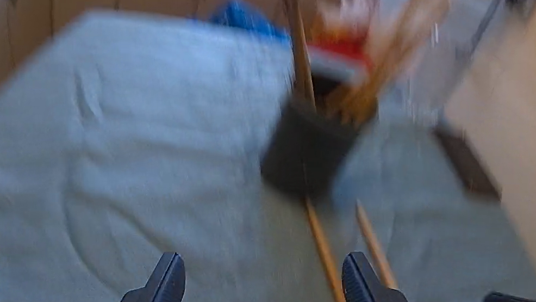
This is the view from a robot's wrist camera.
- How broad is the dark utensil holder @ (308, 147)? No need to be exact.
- 66 mm
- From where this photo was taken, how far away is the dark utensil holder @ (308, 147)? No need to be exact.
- 273 mm
